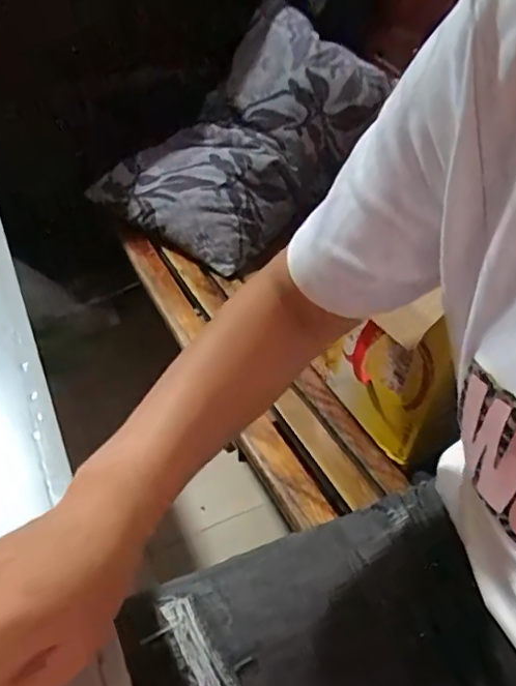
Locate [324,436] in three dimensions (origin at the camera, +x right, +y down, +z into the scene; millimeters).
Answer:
(80, 111, 707)

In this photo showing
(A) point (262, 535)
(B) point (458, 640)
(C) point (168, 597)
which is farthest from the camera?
(A) point (262, 535)

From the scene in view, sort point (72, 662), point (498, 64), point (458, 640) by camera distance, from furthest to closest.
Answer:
point (458, 640) > point (72, 662) > point (498, 64)

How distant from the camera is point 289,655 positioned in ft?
1.346

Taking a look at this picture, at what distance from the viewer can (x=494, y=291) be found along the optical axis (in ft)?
0.861

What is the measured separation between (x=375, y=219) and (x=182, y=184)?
2.576 feet

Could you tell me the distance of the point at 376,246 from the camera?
1.025 ft

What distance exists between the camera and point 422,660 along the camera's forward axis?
40.3cm

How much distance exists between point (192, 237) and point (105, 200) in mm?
220

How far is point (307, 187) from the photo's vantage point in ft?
3.577

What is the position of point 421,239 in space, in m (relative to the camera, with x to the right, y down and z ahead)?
(0.082, -0.052, 0.296)

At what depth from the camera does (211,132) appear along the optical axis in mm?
1102

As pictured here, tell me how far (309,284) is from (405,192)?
8.8 cm

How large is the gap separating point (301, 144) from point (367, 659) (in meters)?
0.893

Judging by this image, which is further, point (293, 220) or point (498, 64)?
point (293, 220)

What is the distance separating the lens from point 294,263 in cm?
36.3

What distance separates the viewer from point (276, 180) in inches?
41.94

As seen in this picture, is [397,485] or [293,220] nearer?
[397,485]

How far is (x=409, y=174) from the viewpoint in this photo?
0.287m

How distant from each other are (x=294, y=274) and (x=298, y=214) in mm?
763

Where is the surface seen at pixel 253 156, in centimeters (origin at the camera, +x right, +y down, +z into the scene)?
(-0.8, -33.3, 105.3)

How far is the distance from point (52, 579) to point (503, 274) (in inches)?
9.28

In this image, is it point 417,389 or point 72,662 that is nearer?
point 72,662
